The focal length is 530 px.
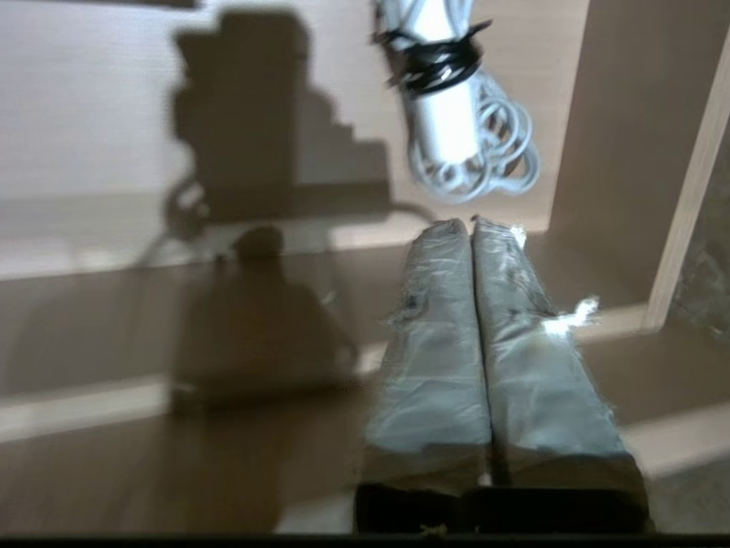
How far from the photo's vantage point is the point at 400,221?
38.7cm

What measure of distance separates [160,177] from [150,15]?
3.67 inches

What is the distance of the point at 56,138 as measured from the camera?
0.321 meters

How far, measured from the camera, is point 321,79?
33.4 centimetres

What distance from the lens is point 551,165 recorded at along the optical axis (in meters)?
0.398

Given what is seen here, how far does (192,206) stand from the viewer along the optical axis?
0.356 metres

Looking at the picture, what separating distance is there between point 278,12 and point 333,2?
33 mm

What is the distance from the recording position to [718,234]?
388 mm

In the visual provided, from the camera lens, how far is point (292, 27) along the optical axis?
0.316 meters

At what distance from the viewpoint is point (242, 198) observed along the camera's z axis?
360 millimetres

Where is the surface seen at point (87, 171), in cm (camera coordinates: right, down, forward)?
(-16.5, -6.2, 33.2)

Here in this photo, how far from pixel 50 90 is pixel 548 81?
31.4cm

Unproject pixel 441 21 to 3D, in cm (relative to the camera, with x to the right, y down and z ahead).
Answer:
(4.2, -13.8, 28.2)

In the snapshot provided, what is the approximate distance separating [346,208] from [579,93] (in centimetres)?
19.0

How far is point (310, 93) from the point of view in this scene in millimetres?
337

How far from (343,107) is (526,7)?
0.139m

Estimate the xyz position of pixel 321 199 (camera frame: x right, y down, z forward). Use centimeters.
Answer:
(-2.9, -5.2, 37.2)

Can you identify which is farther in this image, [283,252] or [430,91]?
[283,252]

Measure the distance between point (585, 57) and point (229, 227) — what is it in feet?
0.903
